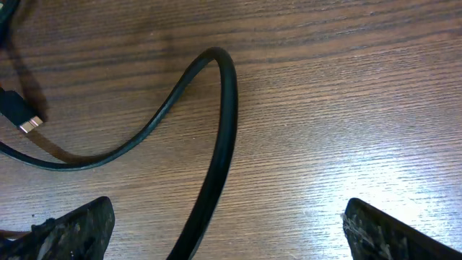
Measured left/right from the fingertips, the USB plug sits 15cm to the left.
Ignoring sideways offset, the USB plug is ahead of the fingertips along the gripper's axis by 8cm.
